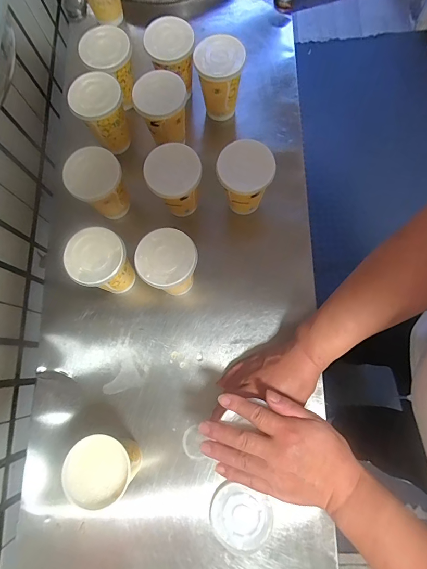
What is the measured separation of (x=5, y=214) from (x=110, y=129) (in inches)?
8.22

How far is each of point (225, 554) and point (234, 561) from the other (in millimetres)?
14

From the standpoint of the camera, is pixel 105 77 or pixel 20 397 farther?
pixel 20 397

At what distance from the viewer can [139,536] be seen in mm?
458

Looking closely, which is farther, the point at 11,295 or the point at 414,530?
the point at 11,295

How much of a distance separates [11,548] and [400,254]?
667mm

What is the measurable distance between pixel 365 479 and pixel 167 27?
2.139ft

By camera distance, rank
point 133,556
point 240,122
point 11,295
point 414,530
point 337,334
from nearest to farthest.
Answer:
1. point 414,530
2. point 337,334
3. point 133,556
4. point 11,295
5. point 240,122

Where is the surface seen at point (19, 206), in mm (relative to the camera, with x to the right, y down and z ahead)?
(-321, -129, 566)

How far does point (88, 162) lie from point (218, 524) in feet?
1.694

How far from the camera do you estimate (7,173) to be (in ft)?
1.748

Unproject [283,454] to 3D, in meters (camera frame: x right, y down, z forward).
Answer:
(0.071, 0.175, 0.352)

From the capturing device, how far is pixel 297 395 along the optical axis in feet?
1.371

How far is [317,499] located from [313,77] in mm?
1731

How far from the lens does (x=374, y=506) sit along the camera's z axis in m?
0.327

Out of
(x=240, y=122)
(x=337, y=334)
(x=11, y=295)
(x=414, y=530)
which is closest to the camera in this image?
(x=414, y=530)

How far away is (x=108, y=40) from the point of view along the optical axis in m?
0.514

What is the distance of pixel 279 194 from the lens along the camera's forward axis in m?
0.555

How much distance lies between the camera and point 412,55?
1455mm

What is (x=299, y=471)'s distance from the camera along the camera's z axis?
1.132 feet

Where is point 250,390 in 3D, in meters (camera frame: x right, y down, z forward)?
(0.046, 0.131, 0.420)

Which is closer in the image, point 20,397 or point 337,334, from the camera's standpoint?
point 337,334

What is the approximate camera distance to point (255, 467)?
1.180 ft
